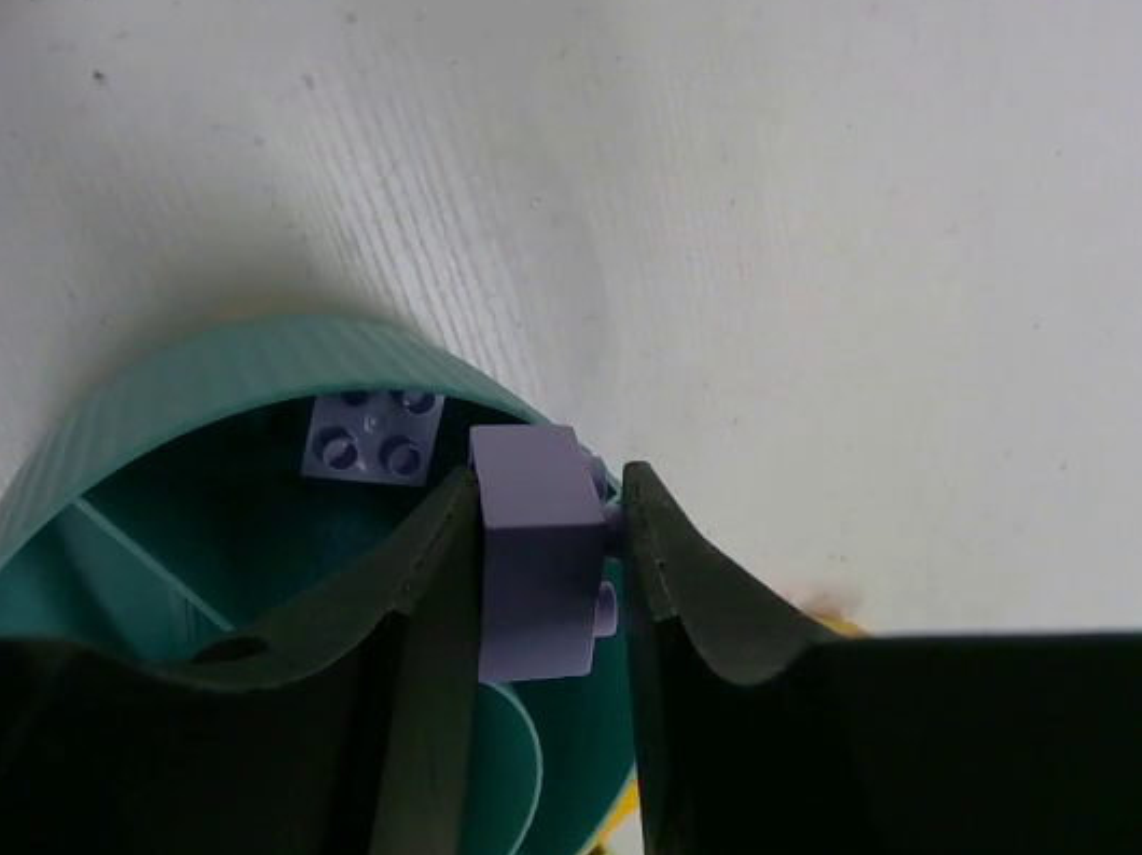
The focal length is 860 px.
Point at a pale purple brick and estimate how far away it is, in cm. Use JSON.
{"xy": [533, 571], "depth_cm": 13.2}
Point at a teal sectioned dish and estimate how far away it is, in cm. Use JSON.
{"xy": [154, 433], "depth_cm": 14.0}
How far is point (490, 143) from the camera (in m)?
0.248
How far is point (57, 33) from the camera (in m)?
0.195
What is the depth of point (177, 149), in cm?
21.2
